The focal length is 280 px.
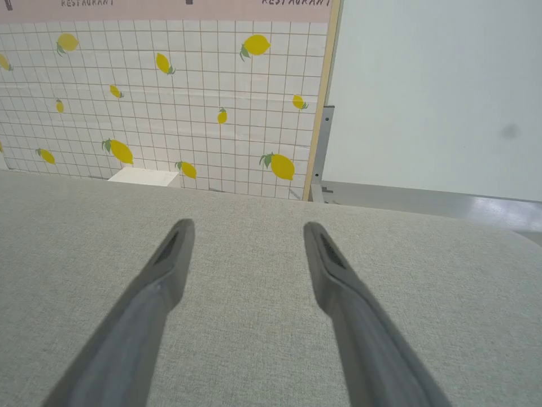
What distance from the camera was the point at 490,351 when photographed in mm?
257

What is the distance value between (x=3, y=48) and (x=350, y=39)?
1.151m

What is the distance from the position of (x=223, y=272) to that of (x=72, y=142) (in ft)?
3.347

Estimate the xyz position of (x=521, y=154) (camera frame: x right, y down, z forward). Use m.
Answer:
(0.877, -0.174, 1.052)

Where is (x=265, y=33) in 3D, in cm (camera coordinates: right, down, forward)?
(-1.6, -46.2, 75.1)

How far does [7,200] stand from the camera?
1.244 ft

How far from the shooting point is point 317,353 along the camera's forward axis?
0.753ft

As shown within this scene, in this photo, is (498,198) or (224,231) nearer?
(224,231)

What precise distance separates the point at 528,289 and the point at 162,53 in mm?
936

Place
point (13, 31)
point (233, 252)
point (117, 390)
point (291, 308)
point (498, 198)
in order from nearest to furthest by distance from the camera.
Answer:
point (117, 390) < point (291, 308) < point (233, 252) < point (13, 31) < point (498, 198)

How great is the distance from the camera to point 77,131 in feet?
3.100

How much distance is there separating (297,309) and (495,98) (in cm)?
108.8

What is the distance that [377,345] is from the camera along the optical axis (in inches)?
2.53

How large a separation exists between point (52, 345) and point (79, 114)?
965mm

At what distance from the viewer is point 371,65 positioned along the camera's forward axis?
3.090 ft

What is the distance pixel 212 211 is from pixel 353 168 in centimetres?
85.2

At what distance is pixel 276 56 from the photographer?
2.554 ft

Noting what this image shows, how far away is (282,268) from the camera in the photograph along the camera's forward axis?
12.03 inches

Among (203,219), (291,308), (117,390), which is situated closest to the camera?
(117,390)

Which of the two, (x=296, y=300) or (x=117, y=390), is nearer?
(x=117, y=390)

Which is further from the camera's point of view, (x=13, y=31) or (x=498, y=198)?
(x=498, y=198)

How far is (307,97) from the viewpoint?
2.716 ft

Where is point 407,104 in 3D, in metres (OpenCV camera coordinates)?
(0.459, -0.337, 0.996)
